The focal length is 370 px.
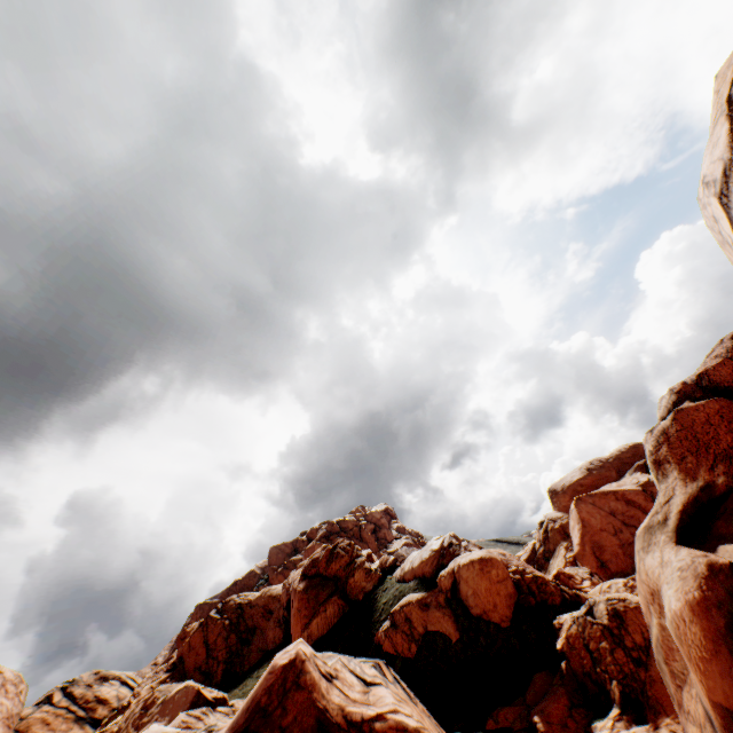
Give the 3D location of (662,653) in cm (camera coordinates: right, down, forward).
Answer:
(784, 760, 970)

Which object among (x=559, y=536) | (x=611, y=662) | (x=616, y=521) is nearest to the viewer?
(x=611, y=662)

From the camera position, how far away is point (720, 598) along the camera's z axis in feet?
23.0

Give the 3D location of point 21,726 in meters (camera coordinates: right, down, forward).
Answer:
(-53.09, 55.38, 56.34)

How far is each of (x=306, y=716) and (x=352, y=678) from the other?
3845 millimetres

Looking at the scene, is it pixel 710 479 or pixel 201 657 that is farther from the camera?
pixel 201 657

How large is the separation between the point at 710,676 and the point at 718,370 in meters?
11.5

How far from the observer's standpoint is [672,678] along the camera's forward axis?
941 centimetres

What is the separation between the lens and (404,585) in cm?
3806

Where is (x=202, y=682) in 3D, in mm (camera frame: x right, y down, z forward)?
(-22926, 44015, 51125)

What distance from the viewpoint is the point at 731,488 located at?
10.3 meters

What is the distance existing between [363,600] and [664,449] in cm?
3955

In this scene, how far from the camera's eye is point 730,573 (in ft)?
24.7

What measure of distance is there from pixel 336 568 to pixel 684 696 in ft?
144

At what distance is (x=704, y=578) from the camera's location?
7.42 m

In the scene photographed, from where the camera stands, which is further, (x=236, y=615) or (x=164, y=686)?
(x=236, y=615)

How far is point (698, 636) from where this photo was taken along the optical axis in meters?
6.81

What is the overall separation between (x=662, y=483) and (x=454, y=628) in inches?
992

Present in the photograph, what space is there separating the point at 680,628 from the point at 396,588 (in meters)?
36.7

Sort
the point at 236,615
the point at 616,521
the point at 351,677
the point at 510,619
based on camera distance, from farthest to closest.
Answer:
the point at 236,615
the point at 616,521
the point at 510,619
the point at 351,677

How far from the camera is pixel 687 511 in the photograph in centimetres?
1030

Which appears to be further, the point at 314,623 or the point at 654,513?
the point at 314,623

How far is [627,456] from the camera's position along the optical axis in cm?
6775
